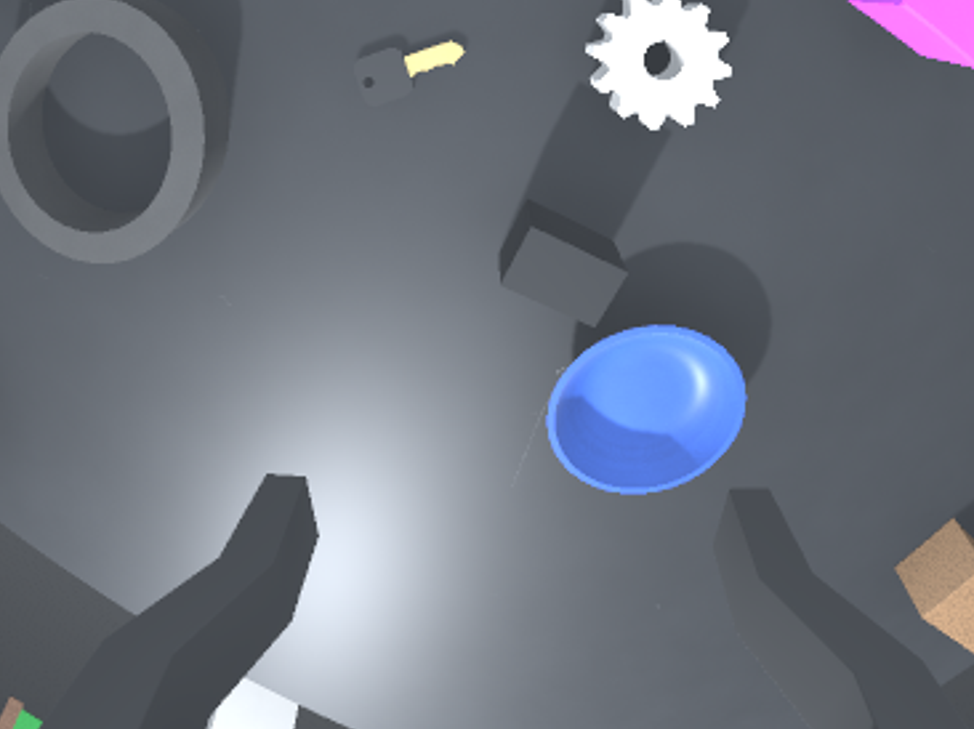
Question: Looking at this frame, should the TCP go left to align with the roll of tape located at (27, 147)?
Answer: yes

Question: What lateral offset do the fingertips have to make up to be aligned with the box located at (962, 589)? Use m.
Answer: right by 0.256 m

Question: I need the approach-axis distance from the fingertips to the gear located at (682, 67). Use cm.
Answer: about 12.5 cm

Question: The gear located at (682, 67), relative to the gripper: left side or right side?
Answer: right

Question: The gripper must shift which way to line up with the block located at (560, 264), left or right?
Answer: right

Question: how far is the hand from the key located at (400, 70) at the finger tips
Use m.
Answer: about 0.159 m

